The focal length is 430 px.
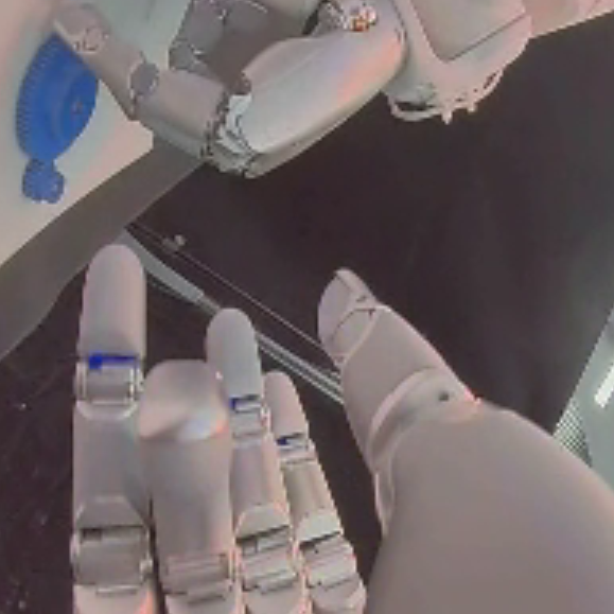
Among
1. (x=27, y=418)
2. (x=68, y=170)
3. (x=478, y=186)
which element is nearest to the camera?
(x=68, y=170)

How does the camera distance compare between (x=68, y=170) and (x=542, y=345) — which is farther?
(x=542, y=345)

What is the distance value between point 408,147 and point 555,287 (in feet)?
1.473

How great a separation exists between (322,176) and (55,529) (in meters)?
0.798

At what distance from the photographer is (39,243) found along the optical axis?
31.0 cm

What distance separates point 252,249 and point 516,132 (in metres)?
0.659

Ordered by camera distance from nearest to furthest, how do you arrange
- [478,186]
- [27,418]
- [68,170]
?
1. [68,170]
2. [27,418]
3. [478,186]

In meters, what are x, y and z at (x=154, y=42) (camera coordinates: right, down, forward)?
(-0.122, -0.167, 0.323)

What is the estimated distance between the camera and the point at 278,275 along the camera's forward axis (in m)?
1.090

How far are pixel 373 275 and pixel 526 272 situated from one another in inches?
14.65

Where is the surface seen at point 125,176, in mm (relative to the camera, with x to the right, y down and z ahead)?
(-173, -104, 407)

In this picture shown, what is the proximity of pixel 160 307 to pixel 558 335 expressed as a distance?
95.3 cm

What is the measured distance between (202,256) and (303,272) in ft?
0.859

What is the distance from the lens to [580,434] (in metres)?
1.759

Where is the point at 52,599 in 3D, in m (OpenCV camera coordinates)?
(-0.453, 0.352, 0.606)

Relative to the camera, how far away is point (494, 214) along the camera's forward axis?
0.958m

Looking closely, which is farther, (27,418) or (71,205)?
(27,418)

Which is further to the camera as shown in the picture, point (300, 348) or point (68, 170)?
point (300, 348)

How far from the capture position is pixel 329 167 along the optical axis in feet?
3.326

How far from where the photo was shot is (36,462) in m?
0.698

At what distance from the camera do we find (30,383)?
76.8 centimetres

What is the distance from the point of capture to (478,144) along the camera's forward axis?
93.7cm

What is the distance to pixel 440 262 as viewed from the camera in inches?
39.61
